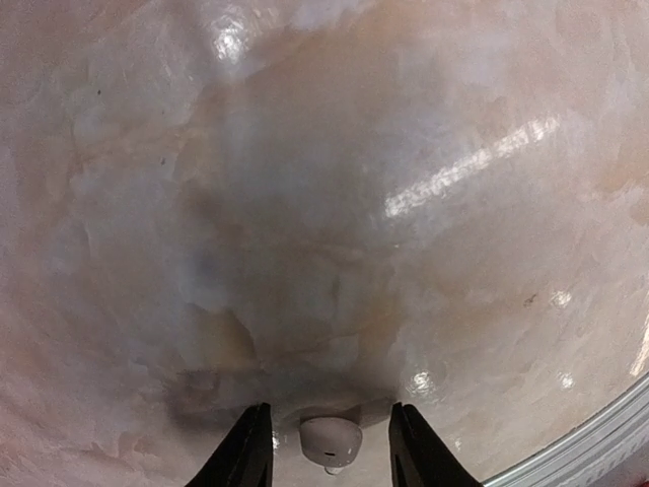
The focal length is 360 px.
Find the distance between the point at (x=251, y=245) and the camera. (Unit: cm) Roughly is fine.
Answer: 7
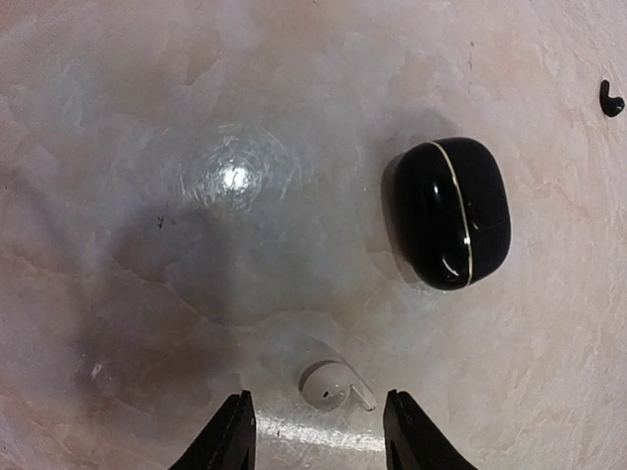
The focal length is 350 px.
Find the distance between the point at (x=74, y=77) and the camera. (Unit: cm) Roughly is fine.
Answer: 9
